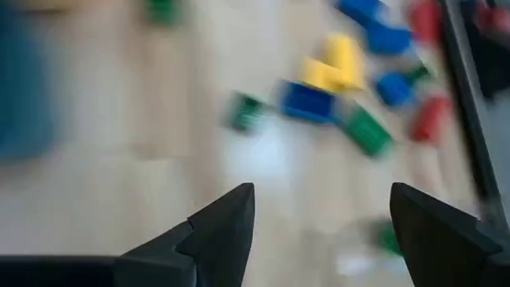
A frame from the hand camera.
If every pixel's y were replaced by height minus y, which side would the small green block located at (364, 129) land on, left or right?
A: left
B: right
B
Suppose the picture were reflected as in a mirror. Where would the gripper sit relative to the small green block located at (364, 129), right or left?
A: right
B: left
A
Sweeping your eyes across this photo in one direction, from which side, right or left, should you start so that the blue block located at (309, 102) is seen before the red block located at (427, 126)?
A: left
B: right
A
Would a coin placed midway between the blue block located at (309, 102) and the red block located at (427, 126) be on the right of the red block located at (427, 126) in the photo?
A: no
B: yes
A
